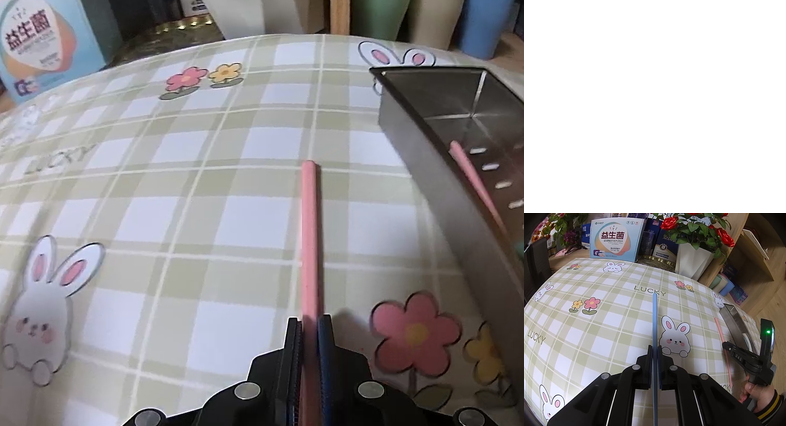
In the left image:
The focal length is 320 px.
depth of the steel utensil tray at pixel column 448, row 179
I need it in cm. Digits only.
12.3
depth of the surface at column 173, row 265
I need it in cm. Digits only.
15.7
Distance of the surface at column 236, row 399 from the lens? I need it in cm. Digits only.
7.1
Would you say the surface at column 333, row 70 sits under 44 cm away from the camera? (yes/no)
yes
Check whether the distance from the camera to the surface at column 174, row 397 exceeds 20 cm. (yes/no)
no
